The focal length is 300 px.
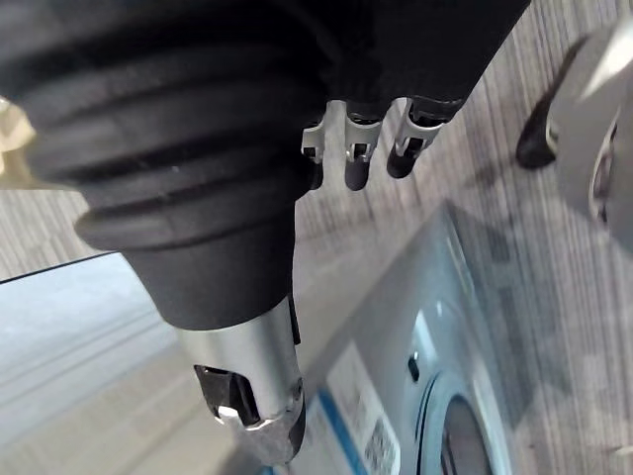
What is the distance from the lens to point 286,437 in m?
0.08

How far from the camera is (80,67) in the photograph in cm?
4.1

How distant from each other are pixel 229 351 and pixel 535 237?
659 mm

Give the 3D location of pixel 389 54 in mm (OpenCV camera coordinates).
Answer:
(18, -44, 70)

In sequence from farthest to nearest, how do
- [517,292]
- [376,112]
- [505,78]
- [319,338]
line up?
[517,292] > [505,78] > [319,338] > [376,112]

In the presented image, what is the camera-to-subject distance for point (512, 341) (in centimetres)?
62.9

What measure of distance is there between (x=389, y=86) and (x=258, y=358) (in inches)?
2.98

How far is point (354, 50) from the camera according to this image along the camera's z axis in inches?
2.57

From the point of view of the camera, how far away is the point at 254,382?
0.07 metres

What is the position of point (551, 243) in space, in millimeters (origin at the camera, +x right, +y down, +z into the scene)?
(441, -4, 551)

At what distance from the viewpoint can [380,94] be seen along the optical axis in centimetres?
8.3

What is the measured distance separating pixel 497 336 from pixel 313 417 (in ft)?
2.13

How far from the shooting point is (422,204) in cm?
60.6

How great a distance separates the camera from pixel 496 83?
50.9 cm

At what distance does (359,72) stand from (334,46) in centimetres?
1.4

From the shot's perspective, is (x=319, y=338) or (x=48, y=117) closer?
(x=48, y=117)

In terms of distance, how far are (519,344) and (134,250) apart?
76.6 centimetres

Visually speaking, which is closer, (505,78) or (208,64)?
(208,64)

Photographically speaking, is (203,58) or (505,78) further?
(505,78)

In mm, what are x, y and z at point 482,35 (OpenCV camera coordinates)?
(39, -48, 68)

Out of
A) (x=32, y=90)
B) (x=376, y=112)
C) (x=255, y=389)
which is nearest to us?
(x=32, y=90)

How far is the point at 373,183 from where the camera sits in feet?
2.05

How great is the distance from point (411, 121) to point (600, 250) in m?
0.61
